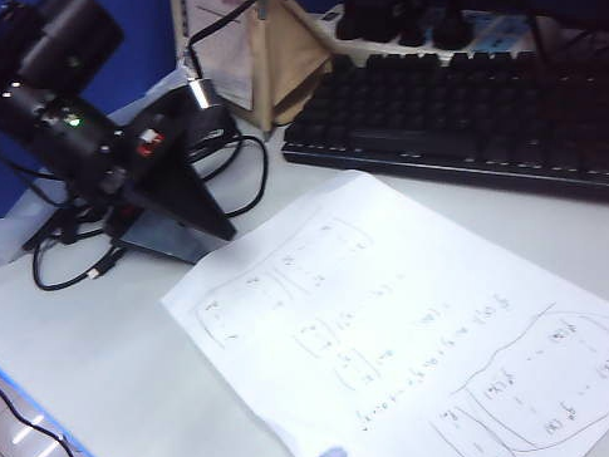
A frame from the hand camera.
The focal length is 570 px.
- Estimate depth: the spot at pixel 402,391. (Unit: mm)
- About 353 millimeters from the camera.
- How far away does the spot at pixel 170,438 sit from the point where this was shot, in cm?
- Its depth is about 36.8 centimeters.
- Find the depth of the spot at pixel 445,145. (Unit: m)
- I'd say 0.470 meters.
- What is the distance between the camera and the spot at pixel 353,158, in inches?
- 20.3 inches or so.
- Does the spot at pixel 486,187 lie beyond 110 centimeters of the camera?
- No.
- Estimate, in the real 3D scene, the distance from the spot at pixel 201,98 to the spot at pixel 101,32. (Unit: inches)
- That's roughly 3.3 inches.
